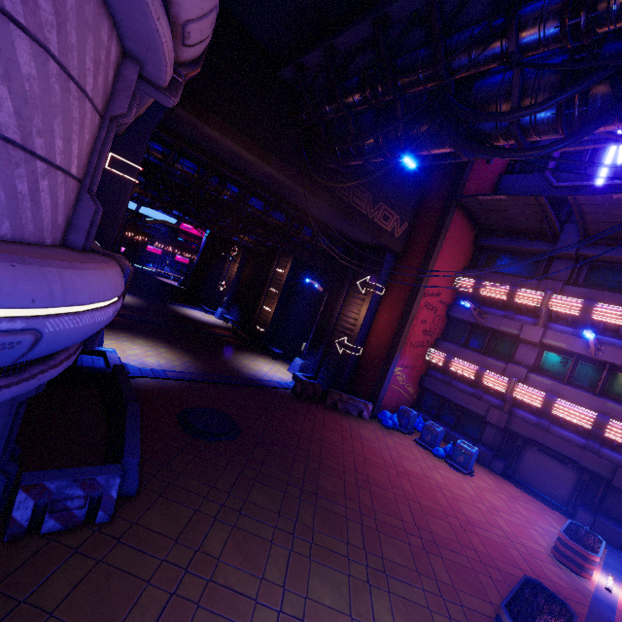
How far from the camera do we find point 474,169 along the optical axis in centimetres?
1712

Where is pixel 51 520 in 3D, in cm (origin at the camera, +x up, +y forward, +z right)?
(-352, 522, -437)

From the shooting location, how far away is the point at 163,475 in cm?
748

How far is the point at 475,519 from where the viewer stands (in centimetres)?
1066

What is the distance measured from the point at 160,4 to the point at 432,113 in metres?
7.14

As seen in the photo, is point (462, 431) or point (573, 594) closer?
point (573, 594)

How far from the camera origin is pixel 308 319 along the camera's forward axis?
2269 cm

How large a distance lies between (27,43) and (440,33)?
7.60 metres

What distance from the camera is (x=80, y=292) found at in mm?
3562

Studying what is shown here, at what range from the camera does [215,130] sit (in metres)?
10.3

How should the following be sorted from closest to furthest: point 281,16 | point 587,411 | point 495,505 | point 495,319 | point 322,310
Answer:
1. point 281,16
2. point 495,505
3. point 587,411
4. point 495,319
5. point 322,310

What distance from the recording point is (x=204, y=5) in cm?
418

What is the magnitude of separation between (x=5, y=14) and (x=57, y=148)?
1.26m

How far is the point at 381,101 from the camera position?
935cm

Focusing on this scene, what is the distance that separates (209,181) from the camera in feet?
47.1

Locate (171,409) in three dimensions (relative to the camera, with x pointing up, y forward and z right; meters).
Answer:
(-3.35, 10.57, -4.74)

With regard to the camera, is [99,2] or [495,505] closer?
[99,2]

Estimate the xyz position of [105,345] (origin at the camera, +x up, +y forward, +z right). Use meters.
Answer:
(-1.54, 13.92, -9.20)

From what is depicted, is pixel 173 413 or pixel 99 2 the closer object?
pixel 99 2

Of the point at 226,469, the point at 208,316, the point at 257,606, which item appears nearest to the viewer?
the point at 257,606

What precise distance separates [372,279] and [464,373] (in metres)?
7.38

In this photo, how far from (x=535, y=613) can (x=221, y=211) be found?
56.5 feet

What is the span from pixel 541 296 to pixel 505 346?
3.28m
